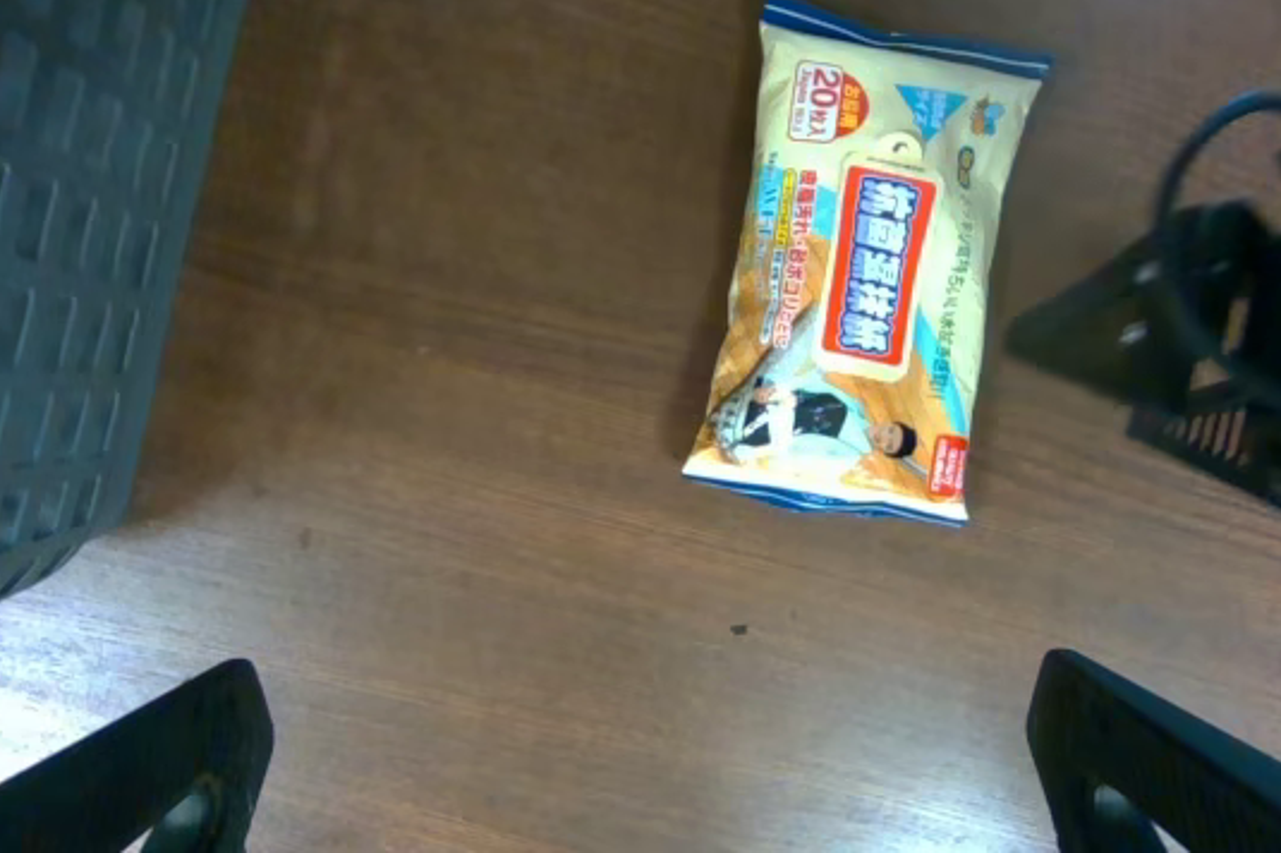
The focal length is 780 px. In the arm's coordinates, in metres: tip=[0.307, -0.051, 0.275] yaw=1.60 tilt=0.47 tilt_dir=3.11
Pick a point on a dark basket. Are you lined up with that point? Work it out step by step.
Dark basket: pixel (56, 85)
Going straight down, the gripper lands at: (634, 499)
Offset right in the picture ≈ -0.187 m
Offset up in the picture ≈ 0.142 m
Picture right, in the arm's axes = (cos(yaw), sin(yaw)) = (cos(1.60), sin(1.60)) = (-0.029, 1.000)
Picture up, in the arm's axes = (-sin(yaw), cos(yaw)) = (-1.000, -0.029)
Move = offset right × picture right + offset up × picture up = -0.187 × (-0.029, 1.000) + 0.142 × (-1.000, -0.029) = (-0.137, -0.191) m
New position = tip + move = (0.307, -0.051) + (-0.137, -0.191) = (0.170, -0.242) m
Distance to move = √((-0.137)² + (-0.191)²) = 0.235 m
Lined up (within 0.02 m)? 0.235 ≥ 0.02, so no
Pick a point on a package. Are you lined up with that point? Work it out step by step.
Package: pixel (889, 123)
Going straight down, the gripper lands at: (634, 499)
Offset right in the picture ≈ 0.113 m
Offset up in the picture ≈ 0.173 m
Picture right, in the arm's axes = (cos(yaw), sin(yaw)) = (cos(1.60), sin(1.60)) = (-0.029, 1.000)
Picture up, in the arm's axes = (-sin(yaw), cos(yaw)) = (-1.000, -0.029)
Move = offset right × picture right + offset up × picture up = 0.113 × (-0.029, 1.000) + 0.173 × (-1.000, -0.029) = (-0.176, 0.108) m
New position = tip + move = (0.307, -0.051) + (-0.176, 0.108) = (0.131, 0.057) m
Distance to move = √((-0.176)² + 0.108²) = 0.206 m
Lined up (within 0.02 m)? 0.206 ≥ 0.02, so no
